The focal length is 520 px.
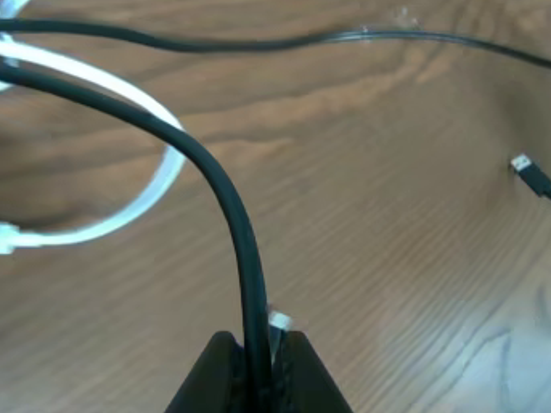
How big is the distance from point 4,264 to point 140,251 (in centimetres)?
4.9

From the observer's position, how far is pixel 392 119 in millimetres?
333

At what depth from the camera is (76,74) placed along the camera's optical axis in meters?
0.198

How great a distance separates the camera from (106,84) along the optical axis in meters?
0.206

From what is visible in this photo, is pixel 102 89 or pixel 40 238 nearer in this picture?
pixel 40 238

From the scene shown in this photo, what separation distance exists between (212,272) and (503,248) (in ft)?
0.833

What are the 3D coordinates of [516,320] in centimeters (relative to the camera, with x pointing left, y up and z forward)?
(-16.8, -7.9, 37.3)

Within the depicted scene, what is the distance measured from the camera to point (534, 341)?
38.1 cm

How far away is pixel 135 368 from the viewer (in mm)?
188

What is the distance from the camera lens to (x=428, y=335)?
30.4cm

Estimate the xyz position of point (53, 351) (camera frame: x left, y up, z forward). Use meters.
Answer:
(0.073, -0.047, 0.171)

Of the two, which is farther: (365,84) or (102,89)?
(365,84)

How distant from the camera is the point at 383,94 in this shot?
333mm

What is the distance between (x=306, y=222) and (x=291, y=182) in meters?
0.021

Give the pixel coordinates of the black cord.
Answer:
[233,219]

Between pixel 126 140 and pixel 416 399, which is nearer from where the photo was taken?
pixel 126 140

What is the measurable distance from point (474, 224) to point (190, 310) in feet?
0.777

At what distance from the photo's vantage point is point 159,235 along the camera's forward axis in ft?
0.676
